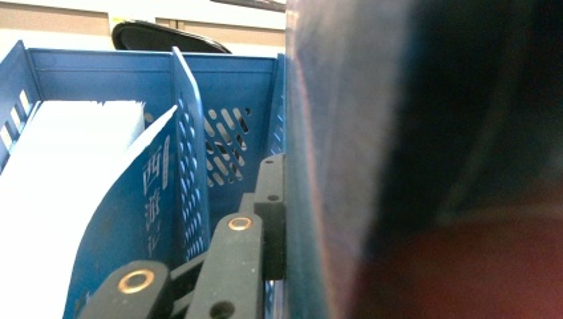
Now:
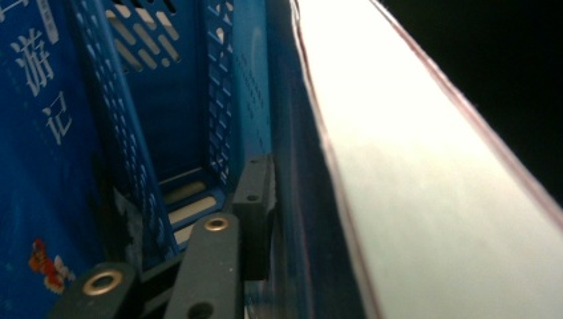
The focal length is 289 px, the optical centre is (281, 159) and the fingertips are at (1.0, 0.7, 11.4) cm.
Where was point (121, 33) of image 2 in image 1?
[206, 162]
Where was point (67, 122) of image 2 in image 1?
[157, 238]
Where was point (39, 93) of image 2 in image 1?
[149, 228]
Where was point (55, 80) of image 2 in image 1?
[158, 214]
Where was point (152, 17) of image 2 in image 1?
[228, 153]
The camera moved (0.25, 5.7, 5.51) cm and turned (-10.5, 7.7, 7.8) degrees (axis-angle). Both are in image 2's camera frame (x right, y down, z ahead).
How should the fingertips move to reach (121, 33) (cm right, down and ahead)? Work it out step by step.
Same point in image 1: (206, 162)
Lens distortion: small
Corrected for the turn = (206, 162) rotated by (10.5, -7.7, -7.8) degrees = (159, 121)
Disparity in y = 121 − 33 = 88 px
Pixels from centre = 121 − 159 = -38 px
Depth = (focal length × move down − pixels from centre × move ahead) ÷ disparity = (289 × 5.7 − (-38) × 5.51) ÷ 88 = (1647.3 − (-209.38)) ÷ 88 = 1856.68 ÷ 88 = 21.1 cm
Right of the camera ≈ -11.8 cm
Down from the camera ≈ -9.3 cm
Offset = (right, down, depth) − fingertips = (-11.8, -9.3, 21.1) − (1.0, 0.7, 11.4) = (-12.8, -10.0, 9.7) cm
Is that point where the fingertips would close? no
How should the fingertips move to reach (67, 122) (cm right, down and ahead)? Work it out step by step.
Same point in image 1: (157, 238)
Lens distortion: small
Corrected for the turn = (157, 238) rotated by (10.5, -7.7, -7.8) degrees = (123, 206)
Disparity in y = 206 − 122 = 84 px
Pixels from centre = 206 − 159 = 47 px
Depth = (focal length × move down − pixels from centre × move ahead) ÷ disparity = (289 × 5.7 − 47 × 5.51) ÷ 84 = (1647.3 − 258.97) ÷ 84 = 1388.33 ÷ 84 = 16.5 cm
Right of the camera ≈ -12.4 cm
Down from the camera ≈ -2.1 cm
Offset = (right, down, depth) − fingertips = (-12.4, -2.1, 16.5) − (1.0, 0.7, 11.4) = (-13.4, -2.8, 5.1) cm
Is that point where the fingertips would close? no
